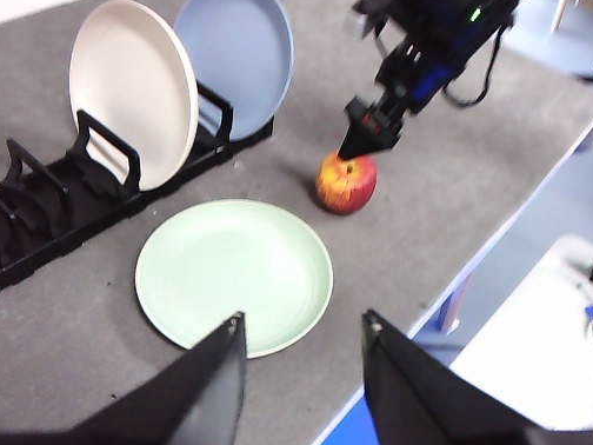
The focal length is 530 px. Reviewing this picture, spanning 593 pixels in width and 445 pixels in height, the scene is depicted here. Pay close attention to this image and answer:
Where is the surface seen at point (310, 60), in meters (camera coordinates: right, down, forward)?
(0.022, -0.267, 0.879)

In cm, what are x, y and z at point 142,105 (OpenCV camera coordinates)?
(-17.6, -13.4, 61.7)

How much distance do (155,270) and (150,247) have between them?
0.084 feet

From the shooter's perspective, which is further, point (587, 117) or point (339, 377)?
point (587, 117)

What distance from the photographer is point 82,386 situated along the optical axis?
47.6cm

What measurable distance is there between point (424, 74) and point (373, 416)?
45.8 cm

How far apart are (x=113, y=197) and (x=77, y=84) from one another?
0.147 m

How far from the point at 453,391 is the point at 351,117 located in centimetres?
51.4

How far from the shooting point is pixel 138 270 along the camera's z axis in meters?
0.536

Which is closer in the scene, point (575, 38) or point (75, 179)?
point (75, 179)

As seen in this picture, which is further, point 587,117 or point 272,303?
point 587,117

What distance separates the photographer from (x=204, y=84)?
2.222 feet

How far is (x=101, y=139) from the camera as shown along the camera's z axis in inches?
25.49

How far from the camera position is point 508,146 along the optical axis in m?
0.781

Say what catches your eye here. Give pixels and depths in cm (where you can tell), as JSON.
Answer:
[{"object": "rack", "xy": [26, 220]}, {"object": "apple", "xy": [346, 183], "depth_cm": 61.5}]

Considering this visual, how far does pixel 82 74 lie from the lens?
0.633m

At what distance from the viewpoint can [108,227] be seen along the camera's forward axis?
59.9 cm

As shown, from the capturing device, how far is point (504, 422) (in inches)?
3.16
